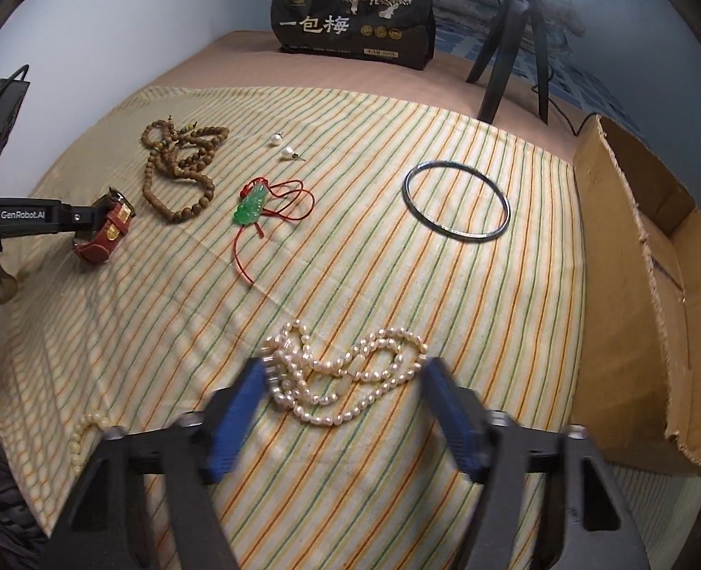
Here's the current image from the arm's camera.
Say how far the spot at pixel (286, 89) is from the spot at pixel (410, 74). Report lengths in m. Roughly is fine. Number only.
Answer: 0.15
I'd like the distance from the camera to the spot at pixel (575, 385). Report lengths in m. Roughly is fine. Number only.
Answer: 0.10
Are the camera and the spot at pixel (286, 89) separated by more than 0.1 m?
Answer: Yes
How far away from the viewer does the spot at pixel (143, 207) sit, in m? Roughly is fine. Number only.
Answer: 0.16
Compute the norm of the vector from the spot at pixel (170, 299) to the spot at pixel (143, 207). Report lengths in m. Roughly is fine. Number only.
Answer: 0.09
Camera-to-spot at pixel (170, 299) range, in m? Roughly is fine. Number only.
Answer: 0.13
